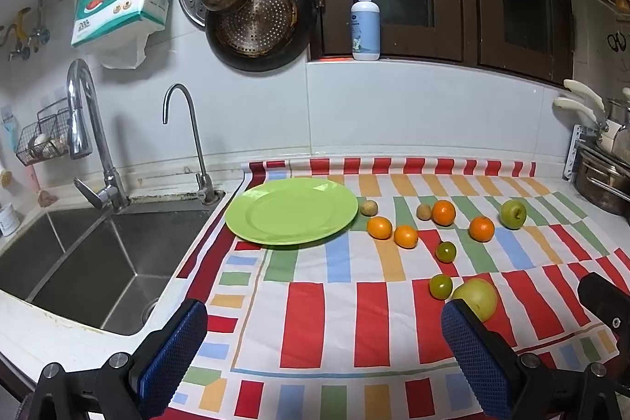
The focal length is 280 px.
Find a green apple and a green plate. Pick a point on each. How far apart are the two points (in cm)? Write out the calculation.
Green apple: at (513, 213), depth ~ 39.2 cm
Green plate: at (290, 211), depth ~ 48.4 cm
Difference across the image ~ 36.9 cm
Depth difference = 48.4 - 39.2 = 9.2 cm
Distance = sqrt(difference across the image**2 + depth difference**2) = sqrt(36.9**2 + 9.2**2) = 38.0 cm
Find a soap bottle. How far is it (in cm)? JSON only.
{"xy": [364, 14], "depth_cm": 46.1}
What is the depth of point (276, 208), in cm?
49.6
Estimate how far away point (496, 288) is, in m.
0.302
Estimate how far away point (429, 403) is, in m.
0.196
